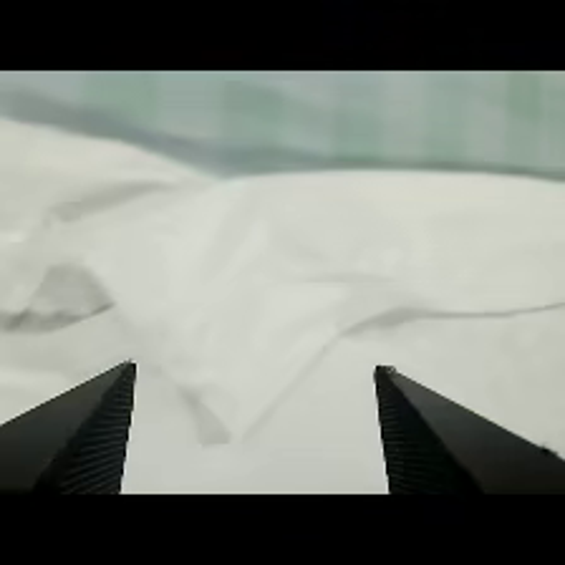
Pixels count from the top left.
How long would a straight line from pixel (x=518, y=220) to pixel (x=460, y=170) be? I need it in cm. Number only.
7.1
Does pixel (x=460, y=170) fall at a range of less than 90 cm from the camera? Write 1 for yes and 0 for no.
1
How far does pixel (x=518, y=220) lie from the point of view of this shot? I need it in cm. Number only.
47.3
